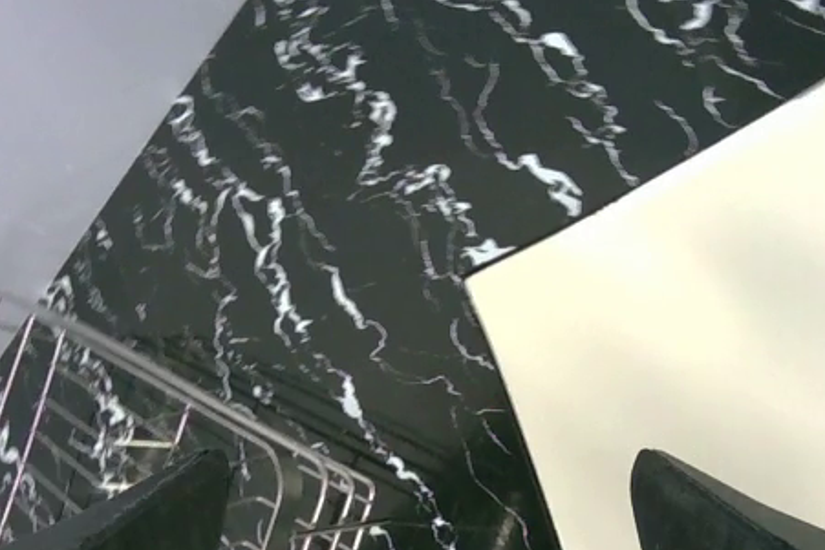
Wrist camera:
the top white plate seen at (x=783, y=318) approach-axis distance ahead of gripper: 12.1 cm
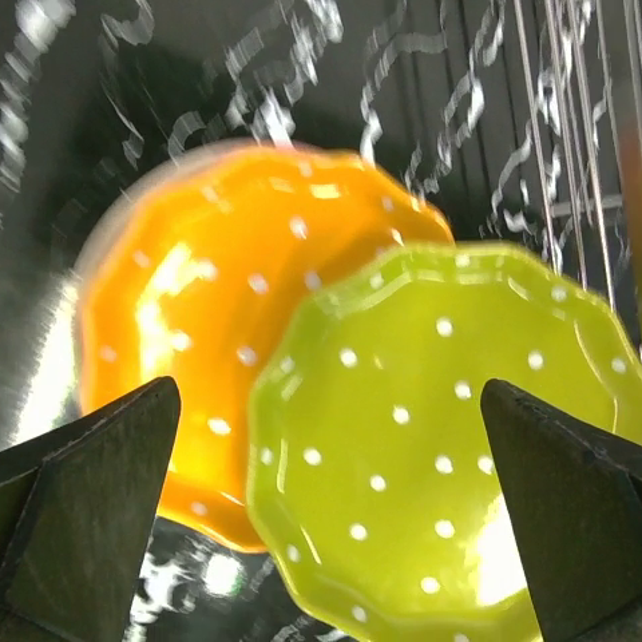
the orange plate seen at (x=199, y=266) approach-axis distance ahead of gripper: 10.0 cm
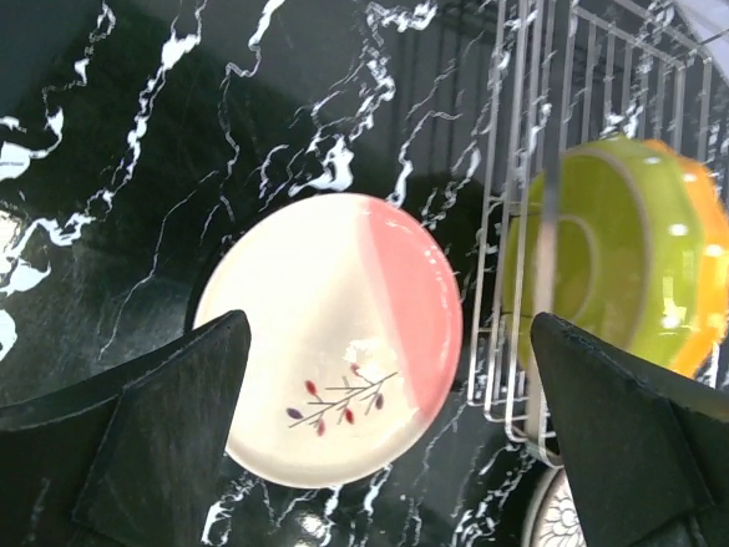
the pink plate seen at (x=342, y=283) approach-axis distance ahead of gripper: 13.4 cm
